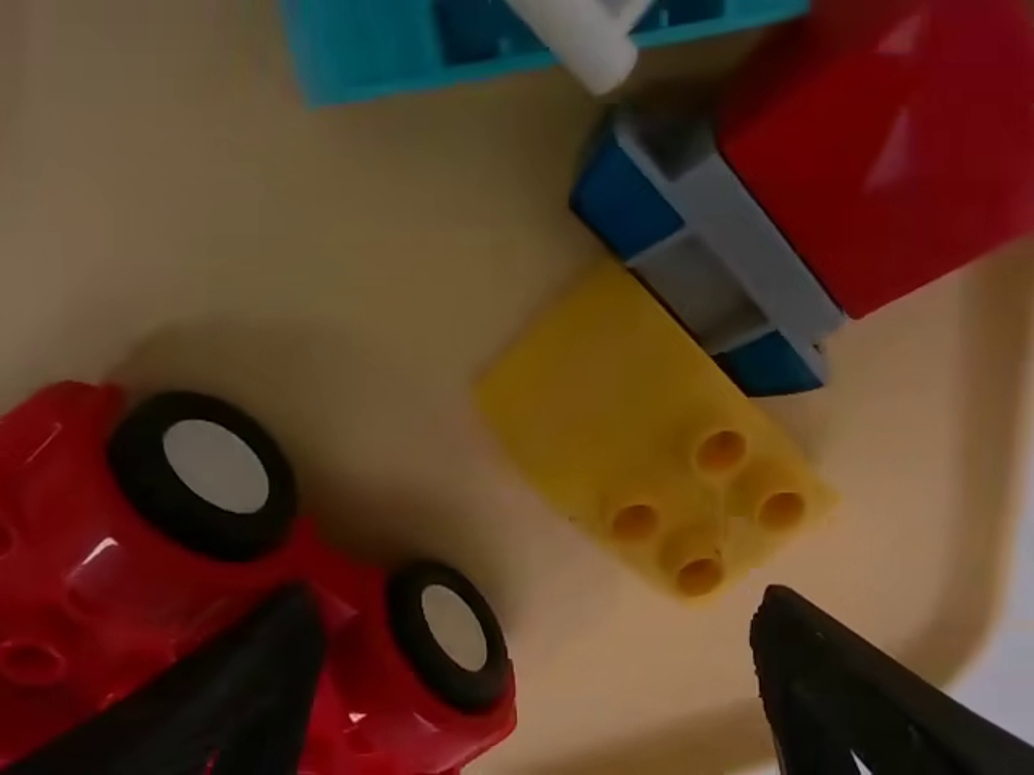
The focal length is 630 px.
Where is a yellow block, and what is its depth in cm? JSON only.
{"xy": [622, 427], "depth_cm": 9.3}
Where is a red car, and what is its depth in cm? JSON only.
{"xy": [97, 620], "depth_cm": 7.6}
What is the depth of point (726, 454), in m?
0.09
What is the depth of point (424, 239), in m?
0.09
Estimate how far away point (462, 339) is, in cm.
10.1
